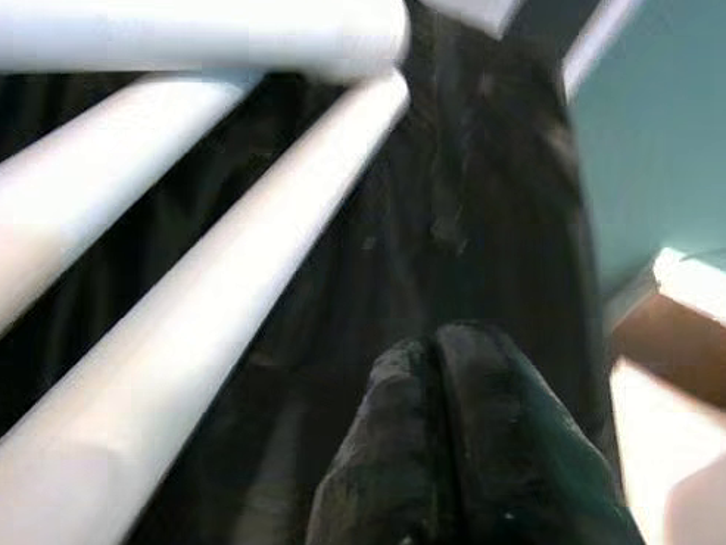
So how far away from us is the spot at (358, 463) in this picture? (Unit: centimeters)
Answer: roughly 6.5 cm
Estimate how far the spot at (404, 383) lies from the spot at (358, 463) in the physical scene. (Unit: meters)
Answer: roughly 0.014 m
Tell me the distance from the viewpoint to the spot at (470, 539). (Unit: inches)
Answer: roughly 2.3 in
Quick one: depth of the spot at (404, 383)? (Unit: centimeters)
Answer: roughly 7.5 cm
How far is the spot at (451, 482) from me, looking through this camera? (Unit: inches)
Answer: roughly 2.5 in
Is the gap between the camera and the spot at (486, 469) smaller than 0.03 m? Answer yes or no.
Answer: no
